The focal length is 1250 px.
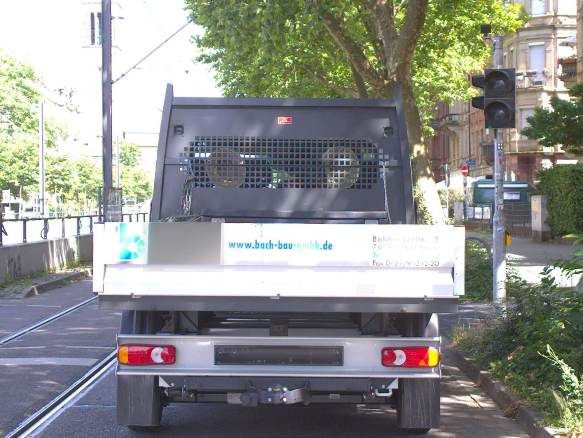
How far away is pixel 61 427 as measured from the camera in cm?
841

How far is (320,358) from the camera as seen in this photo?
287 inches

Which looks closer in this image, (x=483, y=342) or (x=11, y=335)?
(x=483, y=342)

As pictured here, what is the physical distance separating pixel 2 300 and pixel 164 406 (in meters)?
12.1

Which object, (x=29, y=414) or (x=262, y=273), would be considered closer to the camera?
(x=262, y=273)

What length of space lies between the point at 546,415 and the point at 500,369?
6.46 ft

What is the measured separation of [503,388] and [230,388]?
322 centimetres

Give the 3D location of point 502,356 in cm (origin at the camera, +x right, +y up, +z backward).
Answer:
(181, -117, -1073)

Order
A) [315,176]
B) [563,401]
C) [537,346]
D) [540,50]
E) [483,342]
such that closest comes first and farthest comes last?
[563,401] < [315,176] < [537,346] < [483,342] < [540,50]

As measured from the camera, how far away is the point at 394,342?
7.44m

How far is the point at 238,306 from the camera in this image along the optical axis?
6806 mm

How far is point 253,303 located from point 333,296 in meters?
0.45

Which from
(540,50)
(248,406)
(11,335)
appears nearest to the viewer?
(248,406)

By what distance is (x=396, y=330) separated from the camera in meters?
8.44

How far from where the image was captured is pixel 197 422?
339 inches

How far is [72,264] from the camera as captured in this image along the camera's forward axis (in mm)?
26189

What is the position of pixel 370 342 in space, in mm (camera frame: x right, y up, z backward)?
(492, -768, -7827)

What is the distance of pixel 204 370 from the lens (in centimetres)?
727

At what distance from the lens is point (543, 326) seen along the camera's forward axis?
10.4m

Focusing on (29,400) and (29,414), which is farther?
(29,400)

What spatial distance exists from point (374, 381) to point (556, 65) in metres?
73.3

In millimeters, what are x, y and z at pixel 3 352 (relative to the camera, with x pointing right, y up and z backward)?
(-2955, -1352, -12813)

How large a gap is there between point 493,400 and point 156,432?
322 centimetres
